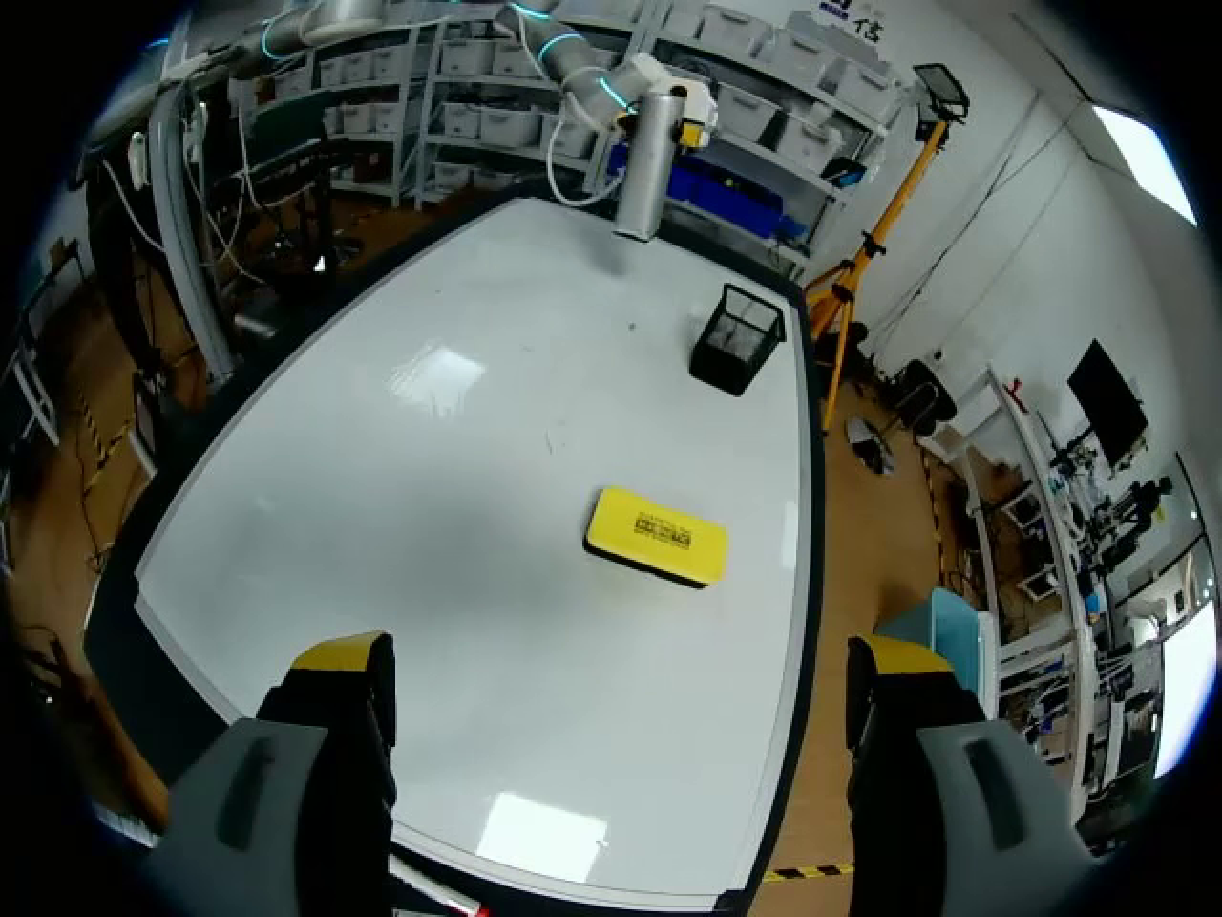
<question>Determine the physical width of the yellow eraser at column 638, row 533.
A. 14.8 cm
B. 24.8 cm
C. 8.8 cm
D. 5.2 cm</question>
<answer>D</answer>
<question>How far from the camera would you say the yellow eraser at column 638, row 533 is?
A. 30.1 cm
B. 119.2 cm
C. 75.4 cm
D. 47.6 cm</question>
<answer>A</answer>
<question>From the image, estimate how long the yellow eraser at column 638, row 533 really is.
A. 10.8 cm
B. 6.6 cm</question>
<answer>A</answer>
